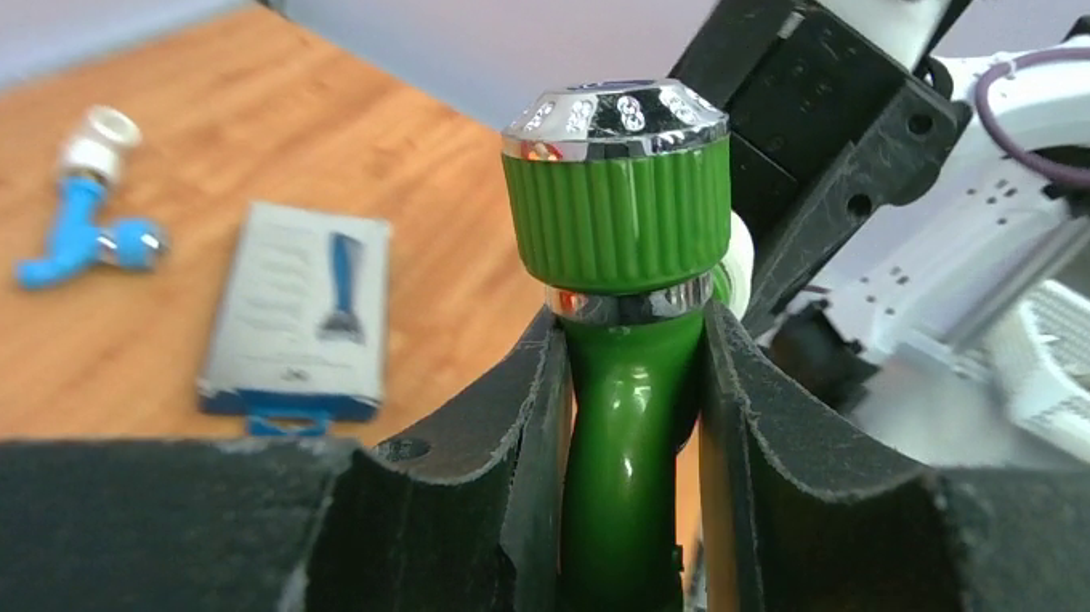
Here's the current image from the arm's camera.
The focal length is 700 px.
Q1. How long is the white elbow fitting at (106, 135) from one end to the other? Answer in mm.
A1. around 56 millimetres

